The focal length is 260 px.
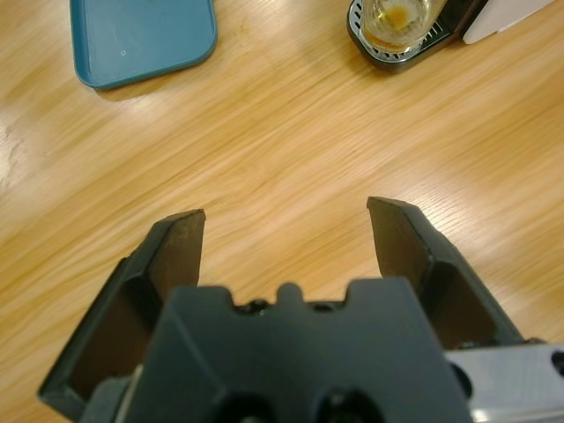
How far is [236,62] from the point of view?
285 mm

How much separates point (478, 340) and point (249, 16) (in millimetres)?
354

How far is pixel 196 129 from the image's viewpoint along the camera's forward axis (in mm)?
285

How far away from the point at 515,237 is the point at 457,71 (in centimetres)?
17.4

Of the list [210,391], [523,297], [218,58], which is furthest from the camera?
[218,58]

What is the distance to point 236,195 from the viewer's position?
0.910 feet

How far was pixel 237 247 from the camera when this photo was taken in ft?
0.900

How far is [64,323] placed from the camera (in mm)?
288

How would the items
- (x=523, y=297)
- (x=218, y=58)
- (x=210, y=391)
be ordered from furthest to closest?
(x=218, y=58), (x=523, y=297), (x=210, y=391)

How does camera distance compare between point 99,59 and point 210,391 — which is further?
point 99,59

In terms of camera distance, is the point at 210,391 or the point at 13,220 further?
the point at 13,220

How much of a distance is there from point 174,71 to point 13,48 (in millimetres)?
238

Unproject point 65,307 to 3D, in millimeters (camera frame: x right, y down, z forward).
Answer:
(-248, 89, 289)

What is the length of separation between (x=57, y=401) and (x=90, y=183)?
0.311 m

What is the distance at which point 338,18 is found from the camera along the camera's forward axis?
0.907 ft

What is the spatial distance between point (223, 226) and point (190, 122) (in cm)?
12.0

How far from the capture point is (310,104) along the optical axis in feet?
0.901

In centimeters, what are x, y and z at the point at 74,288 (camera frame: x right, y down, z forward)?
(-23.8, 6.7, 28.9)

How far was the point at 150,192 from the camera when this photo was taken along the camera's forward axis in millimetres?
286

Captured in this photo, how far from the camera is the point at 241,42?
285 millimetres

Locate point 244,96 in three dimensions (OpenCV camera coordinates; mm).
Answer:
(-47, -142, 282)

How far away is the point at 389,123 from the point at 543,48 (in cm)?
17.8
